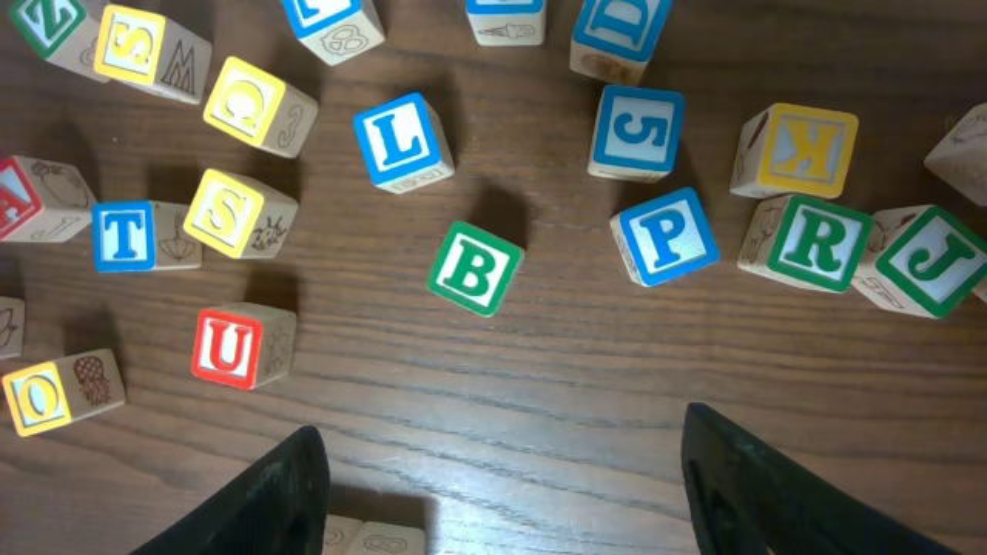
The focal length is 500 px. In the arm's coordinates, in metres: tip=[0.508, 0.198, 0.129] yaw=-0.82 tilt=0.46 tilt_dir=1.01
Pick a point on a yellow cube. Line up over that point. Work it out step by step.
Yellow cube: at (151, 54)
Spot straight below the gripper: (526, 356)
Error right in the image ≈ -0.159 m
Error up in the image ≈ 0.128 m
Image right, in the arm's axes = (cos(yaw), sin(yaw)) = (cos(-0.82), sin(-0.82)) = (0.682, -0.731)
Image up, in the arm's axes = (-sin(yaw), cos(yaw)) = (0.731, 0.682)
Move = error right × image right + error up × image up = -0.159 × (0.682, -0.731) + 0.128 × (0.731, 0.682) = (-0.015, 0.204) m
Target = tip + move = (0.508, 0.198) + (-0.015, 0.204) = (0.493, 0.402) m
Distance to move = √((-0.015)² + 0.204²) = 0.205 m
Lined up before moving (within 0.02 m)? 0.205 ≥ 0.02, so no
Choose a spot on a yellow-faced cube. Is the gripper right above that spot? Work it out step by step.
Yellow-faced cube: at (241, 215)
Spot straight below the gripper: (526, 356)
Error right in the image ≈ -0.119 m
Error up in the image ≈ 0.060 m
Image right, in the arm's axes = (cos(yaw), sin(yaw)) = (cos(-0.82), sin(-0.82)) = (0.682, -0.731)
Image up, in the arm's axes = (-sin(yaw), cos(yaw)) = (0.731, 0.682)
Move = error right × image right + error up × image up = -0.119 × (0.682, -0.731) + 0.060 × (0.731, 0.682) = (-0.037, 0.128) m
Target = tip + move = (0.508, 0.198) + (-0.037, 0.128) = (0.471, 0.326) m
Distance to move = √((-0.037)² + 0.128²) = 0.133 m
Lined up (within 0.02 m)? 0.133 ≥ 0.02, so no
